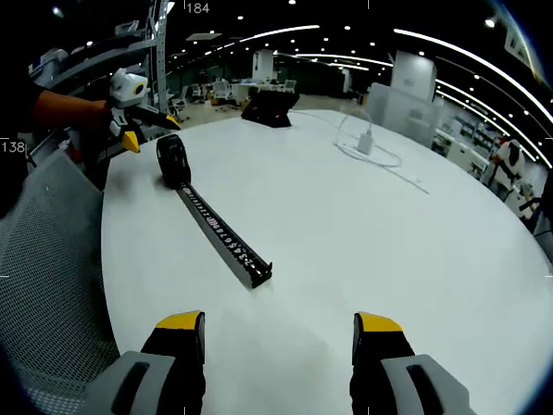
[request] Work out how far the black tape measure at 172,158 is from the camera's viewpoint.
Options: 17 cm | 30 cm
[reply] 30 cm
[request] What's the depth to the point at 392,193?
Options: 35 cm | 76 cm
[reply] 35 cm
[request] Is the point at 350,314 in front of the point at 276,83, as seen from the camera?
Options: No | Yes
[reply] Yes
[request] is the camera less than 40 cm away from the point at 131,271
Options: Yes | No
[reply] Yes
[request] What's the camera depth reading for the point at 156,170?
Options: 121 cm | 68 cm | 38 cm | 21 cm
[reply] 38 cm
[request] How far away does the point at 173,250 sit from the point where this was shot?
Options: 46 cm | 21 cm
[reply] 21 cm
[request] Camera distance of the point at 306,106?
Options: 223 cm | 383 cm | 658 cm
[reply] 383 cm
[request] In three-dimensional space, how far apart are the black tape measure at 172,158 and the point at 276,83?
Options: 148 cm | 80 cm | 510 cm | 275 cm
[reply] 510 cm
